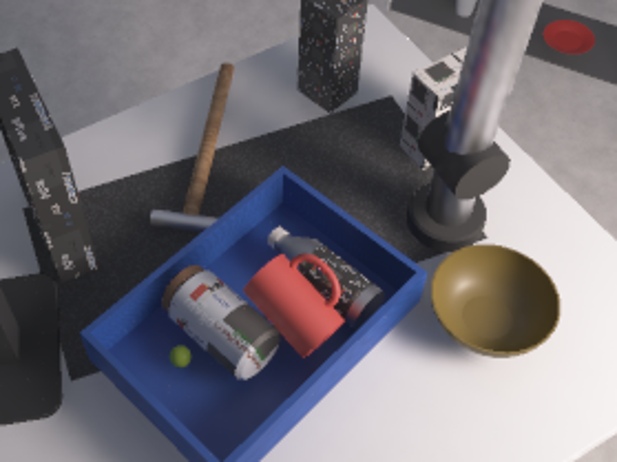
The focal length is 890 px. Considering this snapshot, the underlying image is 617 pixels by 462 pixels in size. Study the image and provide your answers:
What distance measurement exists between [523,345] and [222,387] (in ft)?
1.300

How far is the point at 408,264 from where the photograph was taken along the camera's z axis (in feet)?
3.973

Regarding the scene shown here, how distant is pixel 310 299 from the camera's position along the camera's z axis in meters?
1.133

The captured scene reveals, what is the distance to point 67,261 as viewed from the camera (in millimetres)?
1225

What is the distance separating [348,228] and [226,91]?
351 mm

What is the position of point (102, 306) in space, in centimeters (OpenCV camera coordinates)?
(-28.9, 10.6, 123.9)

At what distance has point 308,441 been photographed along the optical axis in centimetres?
114.5

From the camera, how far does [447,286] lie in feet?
4.127

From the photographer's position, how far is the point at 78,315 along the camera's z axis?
1.229 metres

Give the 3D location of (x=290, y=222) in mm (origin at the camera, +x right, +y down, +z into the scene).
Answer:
(-28, -13, 1330)

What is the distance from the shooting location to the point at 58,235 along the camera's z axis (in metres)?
1.171

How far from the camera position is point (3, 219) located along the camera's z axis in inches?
51.78

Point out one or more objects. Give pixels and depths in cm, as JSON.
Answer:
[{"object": "hammer", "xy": [202, 164], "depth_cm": 135.7}, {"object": "box", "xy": [330, 43], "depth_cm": 133.8}, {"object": "mug", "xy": [295, 301], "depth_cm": 112.7}]

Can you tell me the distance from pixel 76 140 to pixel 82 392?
0.441 meters
